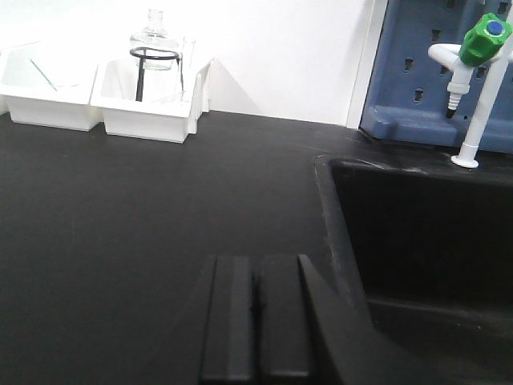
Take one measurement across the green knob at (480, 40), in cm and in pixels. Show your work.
Real size ~ 4.0 cm
Edges: (468, 31), (498, 52)
Size in the image = sqrt((498 - 468)**2 + (52 - 31)**2) = 37 px
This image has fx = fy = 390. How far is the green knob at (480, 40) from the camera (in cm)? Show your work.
Distance from the camera = focal length * real size / size in the image = 390 * 4.0 / 37 = 42.2 cm
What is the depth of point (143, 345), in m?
0.292
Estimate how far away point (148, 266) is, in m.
0.371
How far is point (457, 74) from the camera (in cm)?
48.6
